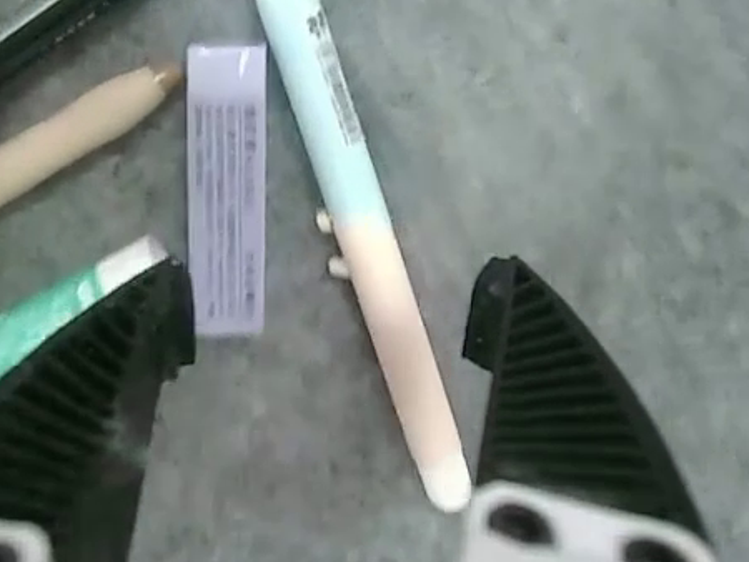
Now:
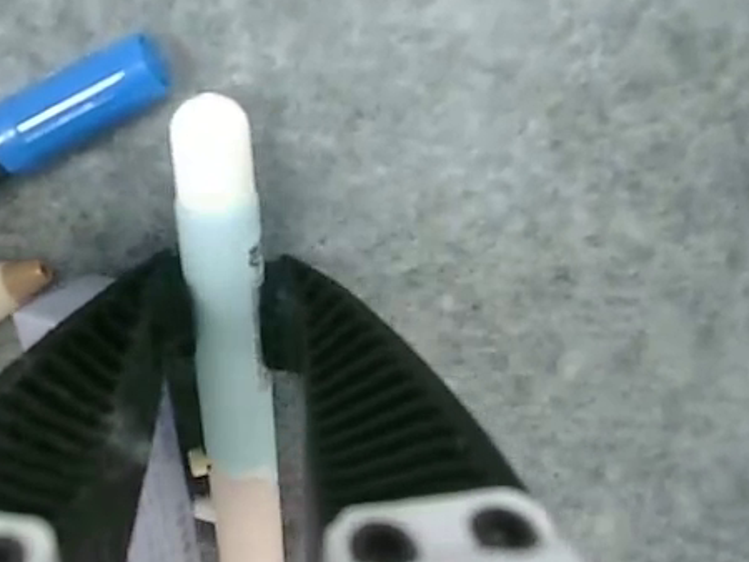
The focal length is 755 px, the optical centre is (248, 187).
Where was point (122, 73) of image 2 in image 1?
out of view
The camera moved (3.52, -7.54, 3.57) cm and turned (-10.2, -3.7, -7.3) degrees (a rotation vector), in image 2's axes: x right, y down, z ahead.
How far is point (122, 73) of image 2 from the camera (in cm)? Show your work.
Same point in image 1: out of view, so can't triangulate
Depth ≈ 11.3 cm
